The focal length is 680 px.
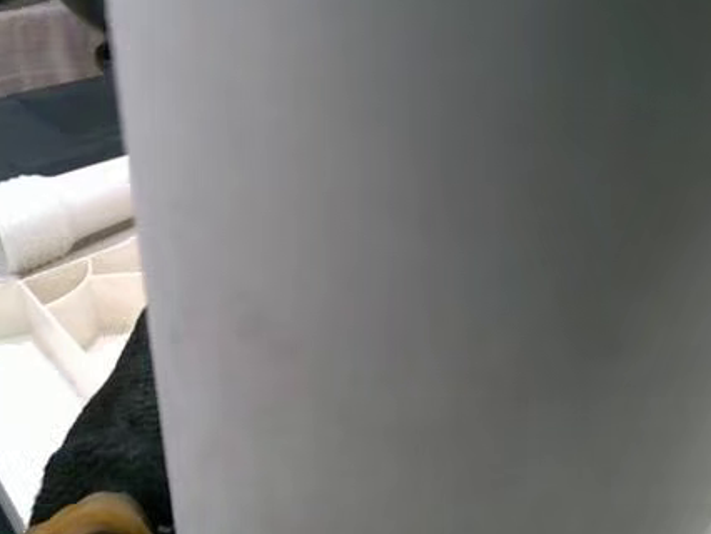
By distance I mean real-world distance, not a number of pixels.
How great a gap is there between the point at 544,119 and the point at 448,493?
0.03m

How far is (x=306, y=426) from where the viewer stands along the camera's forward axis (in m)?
0.05

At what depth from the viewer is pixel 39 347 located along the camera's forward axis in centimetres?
30.2

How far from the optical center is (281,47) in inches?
1.68

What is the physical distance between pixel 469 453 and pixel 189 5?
39 mm

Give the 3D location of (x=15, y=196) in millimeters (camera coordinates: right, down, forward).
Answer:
(-174, -36, 330)

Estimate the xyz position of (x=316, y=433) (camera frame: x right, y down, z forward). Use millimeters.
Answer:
(-3, 13, 54)

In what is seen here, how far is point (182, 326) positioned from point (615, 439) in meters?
0.04

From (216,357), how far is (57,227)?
0.32 metres

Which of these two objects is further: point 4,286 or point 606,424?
point 4,286

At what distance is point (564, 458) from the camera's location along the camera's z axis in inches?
2.12

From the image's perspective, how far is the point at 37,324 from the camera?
30.1 centimetres

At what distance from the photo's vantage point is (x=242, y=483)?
59 millimetres

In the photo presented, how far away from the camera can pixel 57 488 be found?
2.60 inches

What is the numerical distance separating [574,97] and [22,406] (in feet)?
0.93

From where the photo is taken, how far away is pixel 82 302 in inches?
12.09

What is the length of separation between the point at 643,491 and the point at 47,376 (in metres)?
0.28

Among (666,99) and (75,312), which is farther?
(75,312)

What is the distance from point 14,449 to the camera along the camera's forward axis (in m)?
0.25

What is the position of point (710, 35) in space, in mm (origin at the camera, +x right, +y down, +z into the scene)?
(21, -14, 42)
